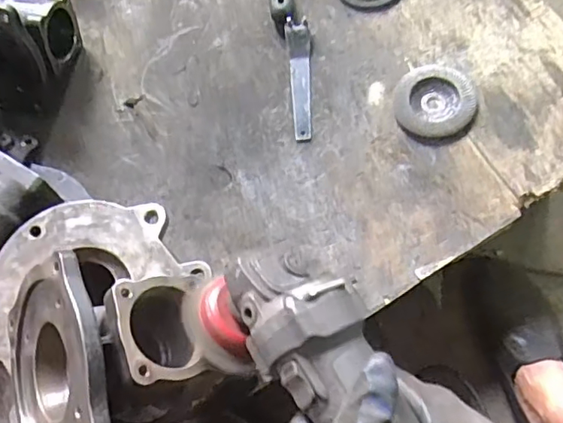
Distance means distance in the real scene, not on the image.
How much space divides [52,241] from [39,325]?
0.104 metres

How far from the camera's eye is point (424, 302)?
765 millimetres

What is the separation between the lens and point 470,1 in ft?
2.443

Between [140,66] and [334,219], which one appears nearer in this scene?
[334,219]

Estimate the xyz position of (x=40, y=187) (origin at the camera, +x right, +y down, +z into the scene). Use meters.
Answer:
(-0.252, -0.026, 0.590)

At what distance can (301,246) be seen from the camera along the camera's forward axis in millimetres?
657

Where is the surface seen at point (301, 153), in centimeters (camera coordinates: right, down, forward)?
(2.5, -7.1, 69.5)

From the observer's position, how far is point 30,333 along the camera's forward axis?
44.8 centimetres

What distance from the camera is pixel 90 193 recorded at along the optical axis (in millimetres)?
689

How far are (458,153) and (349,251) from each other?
0.581 ft

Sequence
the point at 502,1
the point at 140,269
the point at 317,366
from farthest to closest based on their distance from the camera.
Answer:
the point at 502,1
the point at 140,269
the point at 317,366

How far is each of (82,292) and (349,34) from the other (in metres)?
0.514

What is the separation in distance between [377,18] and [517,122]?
0.748 ft

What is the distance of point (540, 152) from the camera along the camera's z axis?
25.66 inches

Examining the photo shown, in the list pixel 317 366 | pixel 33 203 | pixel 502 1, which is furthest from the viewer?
pixel 502 1

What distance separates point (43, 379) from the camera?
438mm

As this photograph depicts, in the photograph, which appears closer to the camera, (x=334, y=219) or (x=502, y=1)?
(x=334, y=219)

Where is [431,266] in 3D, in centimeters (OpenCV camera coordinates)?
(16.6, 6.0, 62.3)

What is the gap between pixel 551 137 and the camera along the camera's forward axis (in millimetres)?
657

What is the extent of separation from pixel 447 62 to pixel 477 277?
0.286 meters

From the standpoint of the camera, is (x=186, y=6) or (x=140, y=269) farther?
(x=186, y=6)

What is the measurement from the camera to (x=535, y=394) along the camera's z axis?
25.76 inches

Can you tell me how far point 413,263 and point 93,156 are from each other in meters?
0.412
